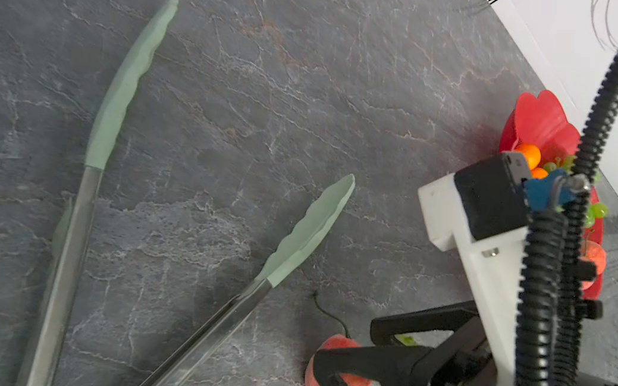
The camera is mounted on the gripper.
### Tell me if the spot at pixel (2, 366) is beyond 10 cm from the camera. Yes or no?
Yes.

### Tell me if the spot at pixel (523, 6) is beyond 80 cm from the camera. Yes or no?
No.

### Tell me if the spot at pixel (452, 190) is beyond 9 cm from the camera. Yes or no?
Yes.

